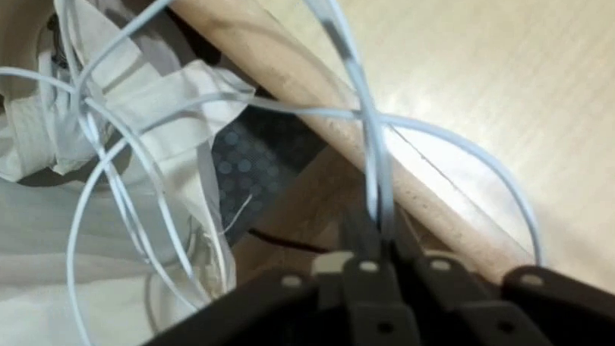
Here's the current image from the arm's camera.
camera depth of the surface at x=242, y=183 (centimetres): 61.7
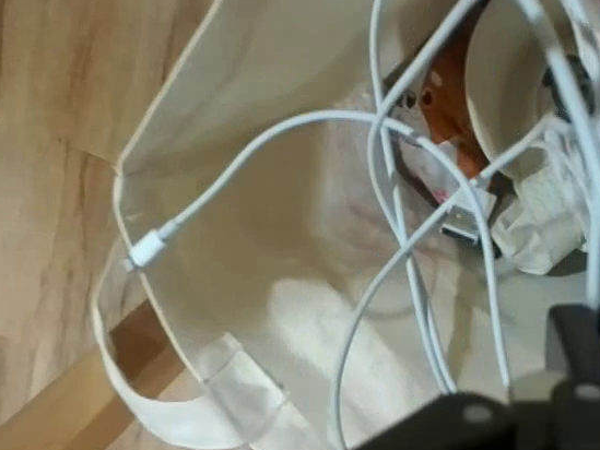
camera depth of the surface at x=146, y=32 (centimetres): 120.1
